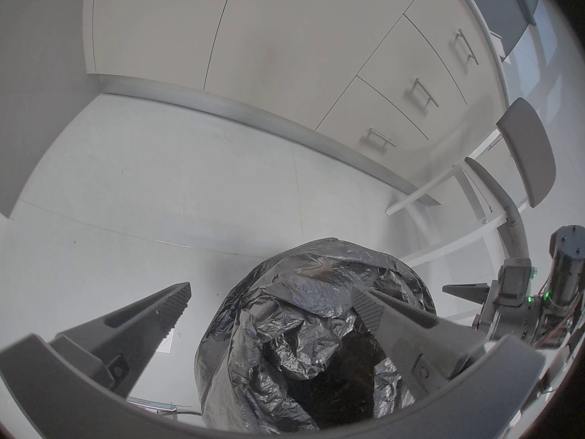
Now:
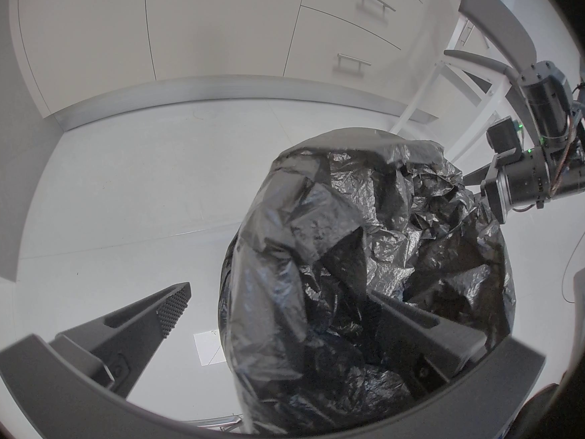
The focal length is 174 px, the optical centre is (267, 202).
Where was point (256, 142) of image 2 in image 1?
[269, 183]
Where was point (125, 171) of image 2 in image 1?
[147, 165]
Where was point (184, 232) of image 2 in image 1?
[181, 245]
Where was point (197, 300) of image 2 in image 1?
hidden
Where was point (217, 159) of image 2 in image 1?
[230, 187]
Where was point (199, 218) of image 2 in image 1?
[198, 237]
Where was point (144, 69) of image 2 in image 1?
[197, 76]
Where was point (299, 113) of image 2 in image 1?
[316, 166]
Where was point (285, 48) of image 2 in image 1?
[326, 107]
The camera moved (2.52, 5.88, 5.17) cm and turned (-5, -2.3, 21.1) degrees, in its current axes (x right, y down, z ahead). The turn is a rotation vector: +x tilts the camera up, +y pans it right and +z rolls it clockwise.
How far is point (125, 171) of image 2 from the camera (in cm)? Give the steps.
In image 1: (147, 165)
Lens distortion: too large to triangulate
Depth by eye ≈ 32.9 cm
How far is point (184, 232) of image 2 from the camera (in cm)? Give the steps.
In image 1: (181, 245)
Lens distortion: too large to triangulate
Depth by eye ≈ 29.0 cm
